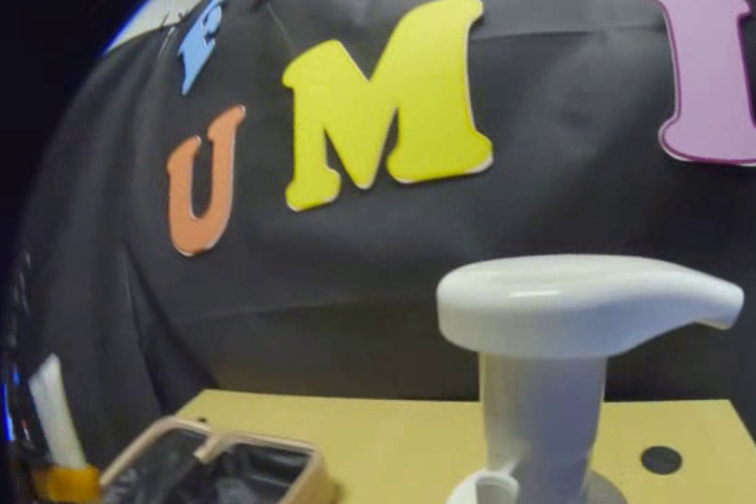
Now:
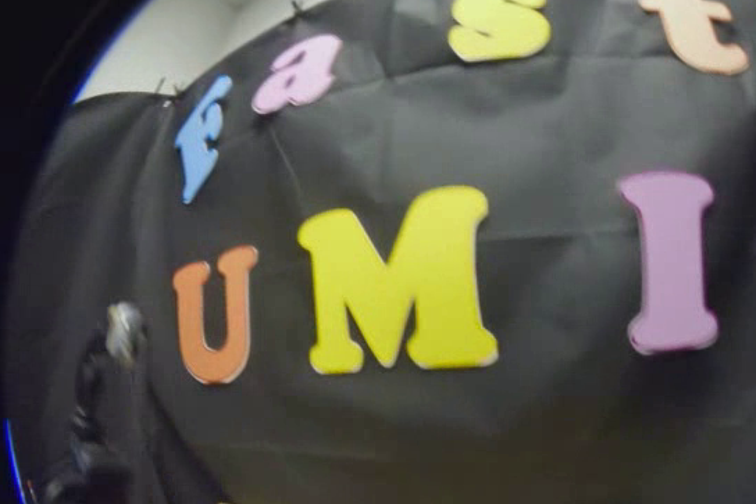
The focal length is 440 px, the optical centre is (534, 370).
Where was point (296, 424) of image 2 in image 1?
[271, 276]
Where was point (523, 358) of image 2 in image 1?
[523, 163]
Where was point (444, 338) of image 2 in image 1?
[429, 145]
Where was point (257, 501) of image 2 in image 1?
[239, 381]
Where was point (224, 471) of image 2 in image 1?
[209, 353]
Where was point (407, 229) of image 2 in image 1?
[394, 42]
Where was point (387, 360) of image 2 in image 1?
[364, 180]
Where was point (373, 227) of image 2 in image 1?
[358, 50]
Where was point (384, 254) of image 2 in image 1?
[367, 71]
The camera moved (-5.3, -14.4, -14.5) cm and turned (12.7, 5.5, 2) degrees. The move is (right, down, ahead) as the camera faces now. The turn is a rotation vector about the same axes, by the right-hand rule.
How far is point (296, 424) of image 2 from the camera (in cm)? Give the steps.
Same point in image 1: (271, 276)
Lens distortion: too large to triangulate
Depth by eye ~ 76.9 cm
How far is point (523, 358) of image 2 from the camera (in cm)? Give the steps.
Same point in image 1: (523, 163)
Lens distortion: too large to triangulate
Depth by eye ~ 68.5 cm
